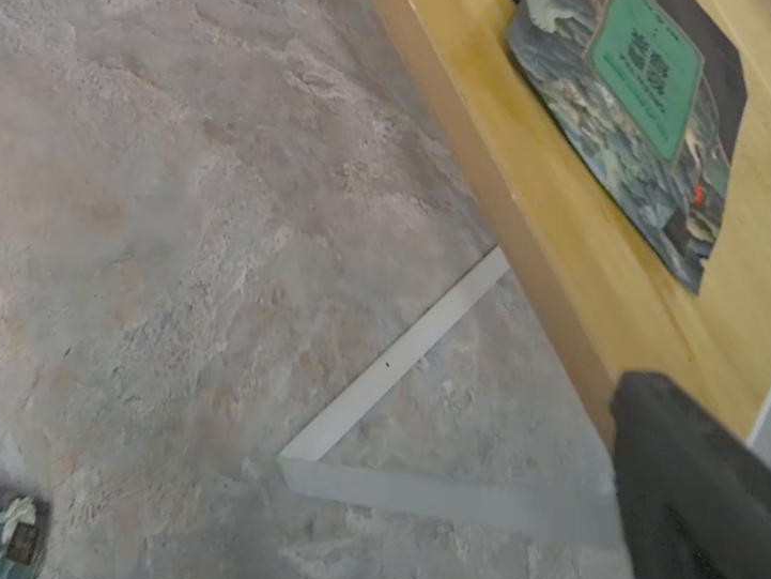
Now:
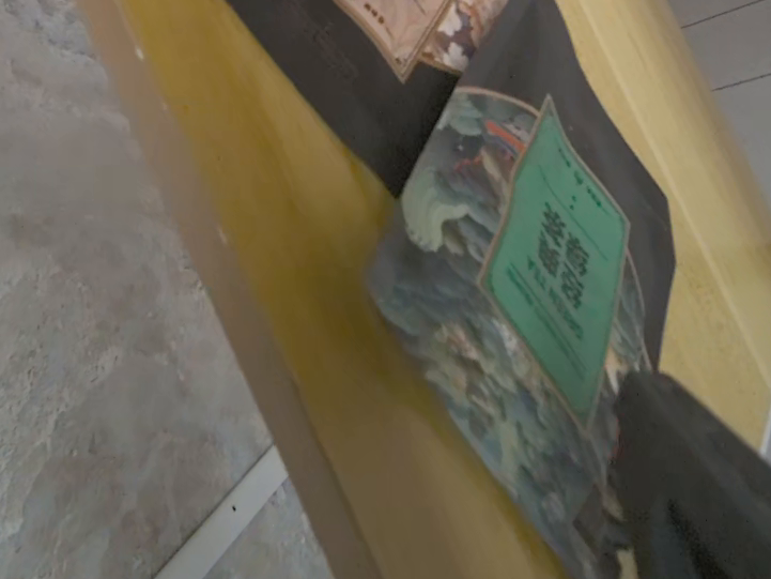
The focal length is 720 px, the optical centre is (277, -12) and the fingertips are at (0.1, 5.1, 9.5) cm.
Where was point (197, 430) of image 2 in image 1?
[353, 300]
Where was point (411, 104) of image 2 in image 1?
out of view
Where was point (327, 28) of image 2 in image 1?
out of view
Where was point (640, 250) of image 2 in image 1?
[714, 78]
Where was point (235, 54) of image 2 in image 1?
out of view
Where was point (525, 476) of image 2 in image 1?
[625, 190]
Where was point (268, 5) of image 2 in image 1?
out of view
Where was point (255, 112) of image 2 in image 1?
out of view
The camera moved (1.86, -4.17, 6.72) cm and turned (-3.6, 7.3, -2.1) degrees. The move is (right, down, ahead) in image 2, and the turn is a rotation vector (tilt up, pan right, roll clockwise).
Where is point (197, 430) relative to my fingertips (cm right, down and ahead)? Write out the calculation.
Same point in image 1: (353, 300)
Lens distortion: small
Corrected for the turn = (353, 300) rotated by (3.6, -7.3, 2.1) degrees = (250, 247)
Disparity in y = 247 - 430 = -183 px
Pixels from centre = 247 - (-12) = 259 px
Depth = (focal length * move down - pixels from centre * move ahead) / disparity = (720 * (-4.17) - 259 * 6.72) / (-183) = (-3002.4 - 1740.48) / (-183) = -4742.88 / (-183) = 25.9 cm
Right of the camera ~ -2.8 cm
Down from the camera ~ 14.8 cm
From the fingertips = (right, down, depth) - fingertips = (-2.8, 14.8, 25.9) - (0.1, 5.1, 9.5) = (-2.9, 9.7, 16.4) cm
Would the fingertips close on that exact spot? no
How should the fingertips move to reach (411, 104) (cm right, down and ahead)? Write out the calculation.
Same point in image 1: out of view, so can't triangulate
Estimated depth ~ 14.1 cm
Right of the camera ~ 2.6 cm
Down from the camera ~ 2.1 cm
From the fingertips = (right, down, depth) - fingertips = (2.6, 2.1, 14.1) - (0.1, 5.1, 9.5) = (2.5, -3.0, 4.6) cm
Would the fingertips close on that exact spot? no
